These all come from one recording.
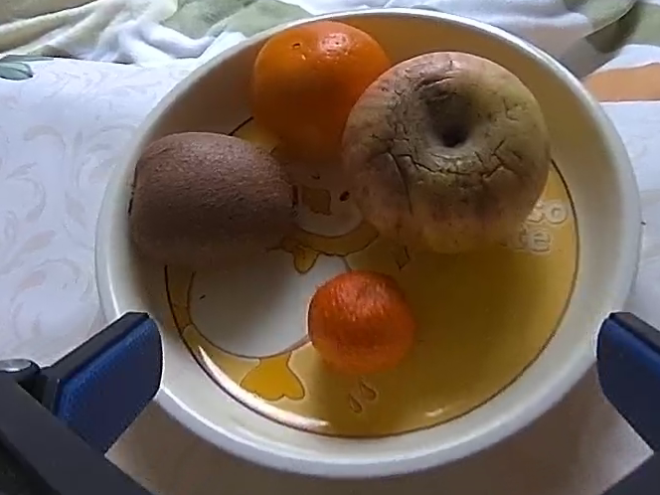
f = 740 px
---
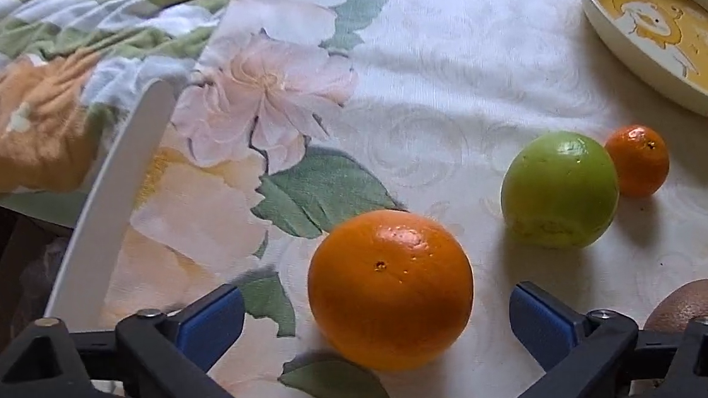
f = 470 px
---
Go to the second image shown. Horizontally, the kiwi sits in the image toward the right.
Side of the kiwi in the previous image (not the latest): left.
